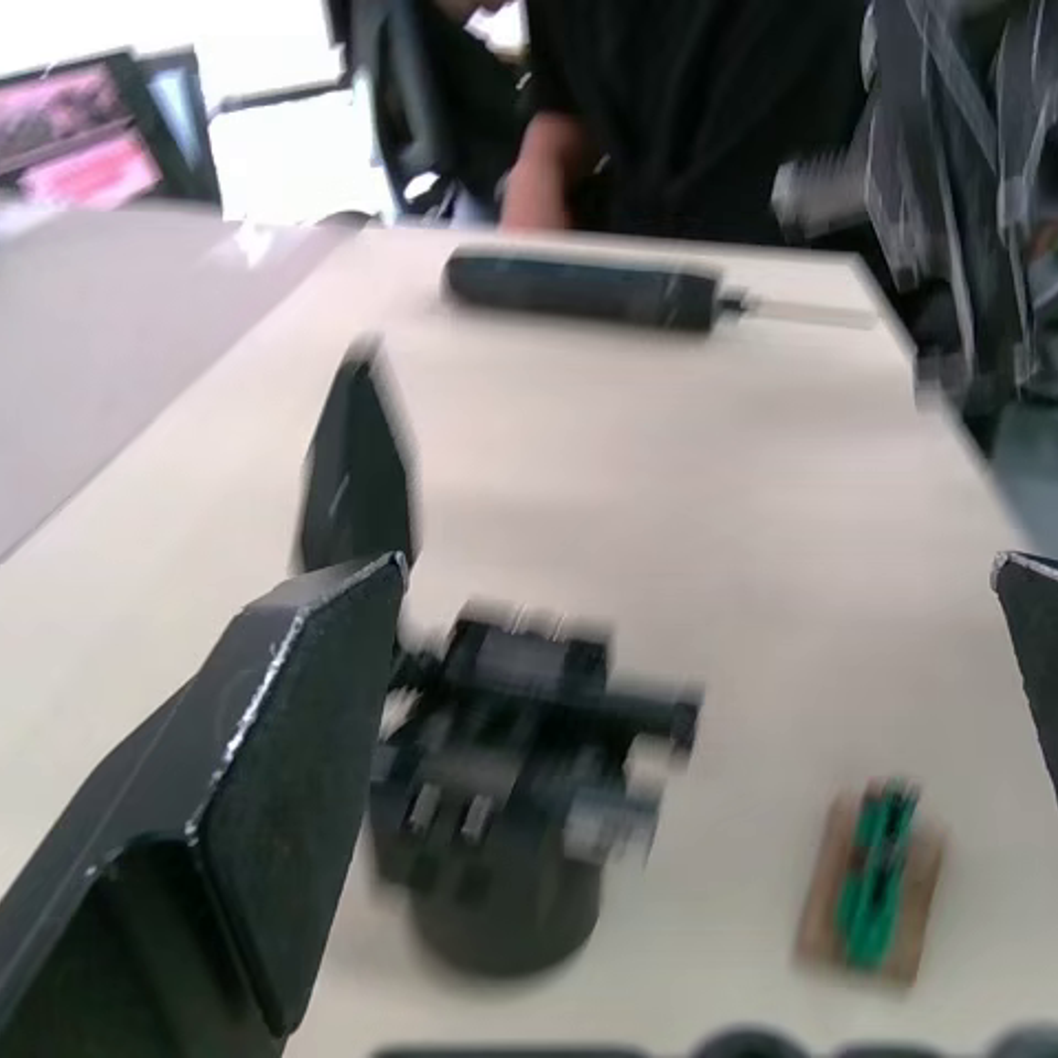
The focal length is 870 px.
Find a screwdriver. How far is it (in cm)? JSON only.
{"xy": [686, 298], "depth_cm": 51.5}
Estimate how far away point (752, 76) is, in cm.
78.5
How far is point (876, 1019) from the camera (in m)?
0.196
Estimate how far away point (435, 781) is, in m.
0.163
